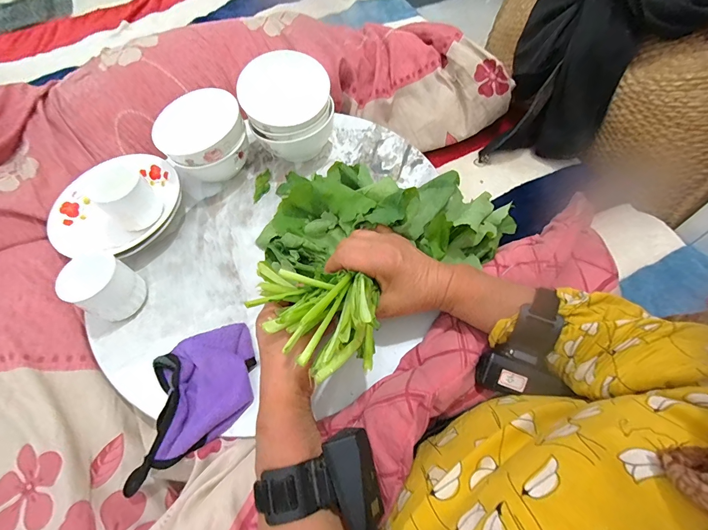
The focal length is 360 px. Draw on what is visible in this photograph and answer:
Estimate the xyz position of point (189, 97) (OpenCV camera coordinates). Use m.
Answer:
(-0.230, -0.233, 0.502)

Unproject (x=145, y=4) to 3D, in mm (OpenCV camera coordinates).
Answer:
(-598, -746, 1032)

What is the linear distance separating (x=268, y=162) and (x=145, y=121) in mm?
199

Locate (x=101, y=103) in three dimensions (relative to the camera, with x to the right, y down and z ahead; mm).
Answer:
(-389, -249, 555)

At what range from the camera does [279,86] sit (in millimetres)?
478

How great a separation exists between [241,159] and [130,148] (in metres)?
0.20

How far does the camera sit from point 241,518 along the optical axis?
304mm

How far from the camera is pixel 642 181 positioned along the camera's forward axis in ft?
1.98

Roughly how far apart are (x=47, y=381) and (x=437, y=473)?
42.8 centimetres

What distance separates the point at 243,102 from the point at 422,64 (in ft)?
1.07

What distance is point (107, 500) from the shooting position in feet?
1.17

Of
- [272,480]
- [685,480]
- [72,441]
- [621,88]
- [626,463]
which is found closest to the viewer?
[685,480]

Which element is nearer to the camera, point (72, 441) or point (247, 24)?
point (72, 441)

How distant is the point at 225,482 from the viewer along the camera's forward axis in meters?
0.32

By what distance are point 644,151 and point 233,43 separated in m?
0.68

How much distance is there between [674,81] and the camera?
516 mm

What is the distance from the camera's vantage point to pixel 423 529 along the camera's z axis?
23.8 centimetres

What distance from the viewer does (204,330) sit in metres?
0.42

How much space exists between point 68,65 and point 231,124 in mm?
798

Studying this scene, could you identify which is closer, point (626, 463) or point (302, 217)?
point (626, 463)

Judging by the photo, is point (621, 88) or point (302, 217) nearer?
point (302, 217)

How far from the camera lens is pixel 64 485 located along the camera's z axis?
1.149 ft

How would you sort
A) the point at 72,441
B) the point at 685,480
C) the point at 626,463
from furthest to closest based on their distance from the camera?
the point at 72,441
the point at 626,463
the point at 685,480
